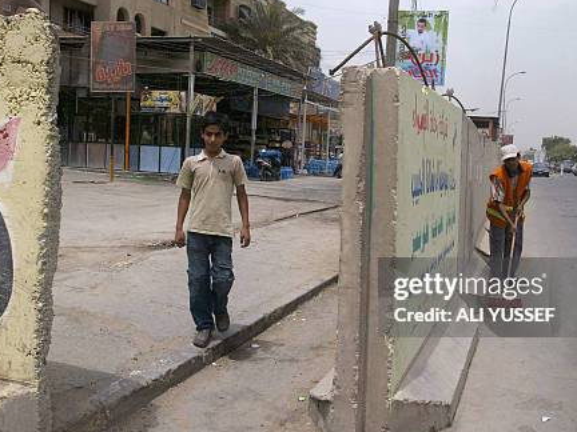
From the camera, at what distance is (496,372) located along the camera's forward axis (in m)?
5.04

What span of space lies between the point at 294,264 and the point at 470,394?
173 inches

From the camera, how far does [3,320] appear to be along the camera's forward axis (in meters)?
3.34

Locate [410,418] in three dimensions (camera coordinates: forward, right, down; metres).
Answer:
(3.68, 0.67, 1.10)

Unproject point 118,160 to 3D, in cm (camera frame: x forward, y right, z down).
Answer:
(2604, -654, -213)

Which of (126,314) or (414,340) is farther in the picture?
(126,314)

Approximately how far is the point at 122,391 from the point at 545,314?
4.50m

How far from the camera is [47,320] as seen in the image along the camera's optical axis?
10.9 feet

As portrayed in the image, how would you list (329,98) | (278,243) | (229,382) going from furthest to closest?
(329,98), (278,243), (229,382)

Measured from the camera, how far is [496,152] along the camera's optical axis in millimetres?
16205

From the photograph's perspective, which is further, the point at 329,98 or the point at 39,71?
the point at 329,98

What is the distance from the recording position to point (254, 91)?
2520 cm

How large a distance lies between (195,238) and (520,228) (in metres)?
3.59

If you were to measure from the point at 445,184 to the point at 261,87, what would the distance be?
66.6ft

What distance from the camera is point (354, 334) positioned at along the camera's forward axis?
3.54 m

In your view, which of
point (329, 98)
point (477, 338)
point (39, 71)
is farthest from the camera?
point (329, 98)

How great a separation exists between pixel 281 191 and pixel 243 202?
16.0 meters

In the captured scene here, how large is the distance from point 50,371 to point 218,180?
173 cm

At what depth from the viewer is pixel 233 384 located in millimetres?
4709

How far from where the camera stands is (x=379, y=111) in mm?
3479

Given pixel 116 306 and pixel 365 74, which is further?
pixel 116 306

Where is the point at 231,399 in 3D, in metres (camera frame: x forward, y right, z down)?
(4.45, -0.37, 1.20)

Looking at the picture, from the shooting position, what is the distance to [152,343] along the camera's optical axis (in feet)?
16.7
